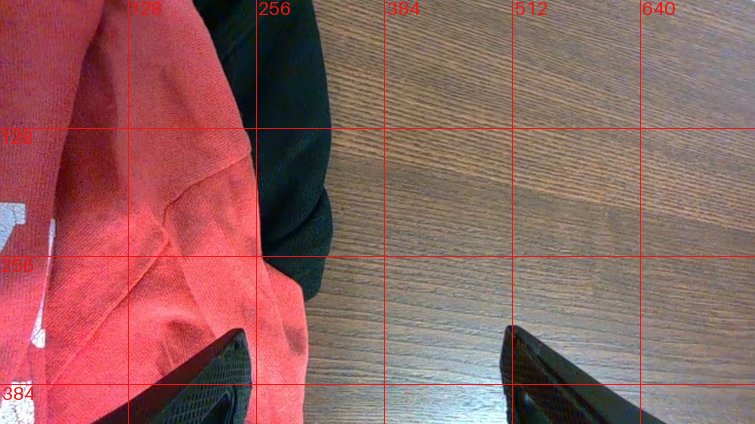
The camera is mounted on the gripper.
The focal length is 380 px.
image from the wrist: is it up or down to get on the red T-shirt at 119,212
Up.
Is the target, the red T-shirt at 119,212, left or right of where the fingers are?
Left.
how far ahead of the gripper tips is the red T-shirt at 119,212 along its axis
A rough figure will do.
About 2 inches.
